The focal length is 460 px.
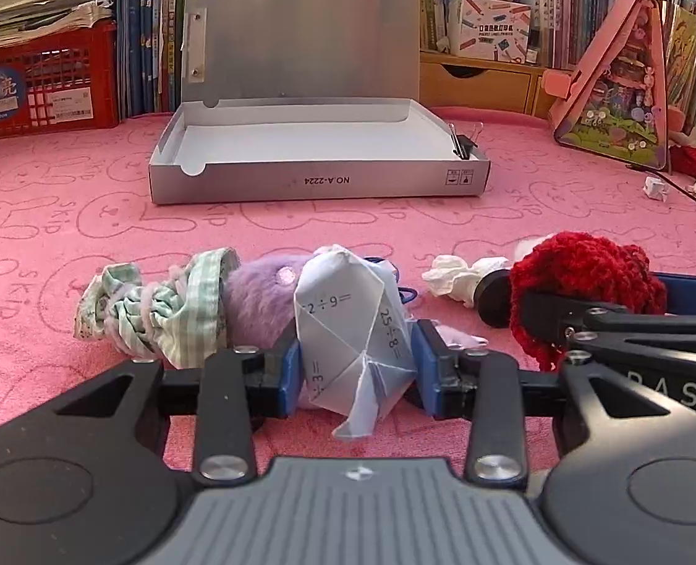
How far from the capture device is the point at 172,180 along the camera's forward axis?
34.7 cm

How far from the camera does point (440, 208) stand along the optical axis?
393 mm

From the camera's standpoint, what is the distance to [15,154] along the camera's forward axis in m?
0.443

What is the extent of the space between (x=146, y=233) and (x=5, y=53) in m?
0.415

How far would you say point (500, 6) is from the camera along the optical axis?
22.54 inches

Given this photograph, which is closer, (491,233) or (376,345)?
(376,345)

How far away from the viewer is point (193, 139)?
1.596 feet

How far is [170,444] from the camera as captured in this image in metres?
0.187

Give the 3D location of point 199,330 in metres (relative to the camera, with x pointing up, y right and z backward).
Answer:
(-0.021, -0.061, -0.183)

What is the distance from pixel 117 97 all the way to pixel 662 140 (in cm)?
76.4

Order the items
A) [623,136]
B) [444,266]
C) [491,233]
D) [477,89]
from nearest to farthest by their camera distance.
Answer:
[444,266] < [491,233] < [623,136] < [477,89]

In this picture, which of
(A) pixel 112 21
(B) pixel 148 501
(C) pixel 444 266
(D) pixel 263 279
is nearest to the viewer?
(B) pixel 148 501

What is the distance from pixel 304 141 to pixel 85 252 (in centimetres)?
28.4

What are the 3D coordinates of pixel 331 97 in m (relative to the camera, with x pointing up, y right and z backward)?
(0.241, -0.023, -0.572)

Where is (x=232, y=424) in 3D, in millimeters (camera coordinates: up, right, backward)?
(-25, -20, -77)

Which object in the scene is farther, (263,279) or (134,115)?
(134,115)

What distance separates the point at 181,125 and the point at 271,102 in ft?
0.384

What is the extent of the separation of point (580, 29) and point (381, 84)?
0.399 meters

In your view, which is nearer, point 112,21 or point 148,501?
point 148,501

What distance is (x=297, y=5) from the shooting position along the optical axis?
0.523 m

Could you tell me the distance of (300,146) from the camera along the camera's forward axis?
48.9 cm

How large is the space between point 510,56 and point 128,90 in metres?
0.563

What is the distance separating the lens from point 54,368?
0.210 m
